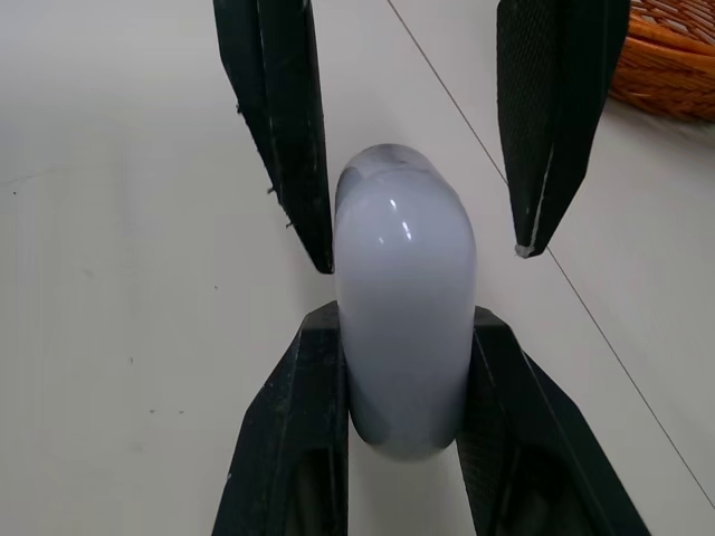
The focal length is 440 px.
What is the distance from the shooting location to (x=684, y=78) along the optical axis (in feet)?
1.085

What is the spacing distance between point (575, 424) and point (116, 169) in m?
0.240

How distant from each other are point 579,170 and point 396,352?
46 millimetres

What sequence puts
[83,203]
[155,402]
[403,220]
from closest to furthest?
[403,220] → [155,402] → [83,203]

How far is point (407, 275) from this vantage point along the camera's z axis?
0.203 feet

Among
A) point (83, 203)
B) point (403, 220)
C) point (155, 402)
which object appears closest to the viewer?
point (403, 220)

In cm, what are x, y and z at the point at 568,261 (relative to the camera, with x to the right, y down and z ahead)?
(12.2, -0.4, 25.7)

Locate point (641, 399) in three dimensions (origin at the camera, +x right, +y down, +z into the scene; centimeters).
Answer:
(13.8, 6.4, 21.3)

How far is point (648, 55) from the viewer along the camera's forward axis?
325mm

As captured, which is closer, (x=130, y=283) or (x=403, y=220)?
(x=403, y=220)

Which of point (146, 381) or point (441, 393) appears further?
point (146, 381)

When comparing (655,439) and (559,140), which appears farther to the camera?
(655,439)

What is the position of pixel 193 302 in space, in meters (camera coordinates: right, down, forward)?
(-0.074, 0.014, 0.192)

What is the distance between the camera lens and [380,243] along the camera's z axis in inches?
2.47

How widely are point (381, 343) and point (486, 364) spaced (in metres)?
0.017

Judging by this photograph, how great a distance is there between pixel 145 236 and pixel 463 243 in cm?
18.5

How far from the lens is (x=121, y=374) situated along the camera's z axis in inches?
6.59

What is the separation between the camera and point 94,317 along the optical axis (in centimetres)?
17.8

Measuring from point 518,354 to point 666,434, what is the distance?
0.192m

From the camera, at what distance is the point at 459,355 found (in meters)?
0.068

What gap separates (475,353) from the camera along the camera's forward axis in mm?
72

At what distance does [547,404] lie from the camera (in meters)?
0.062
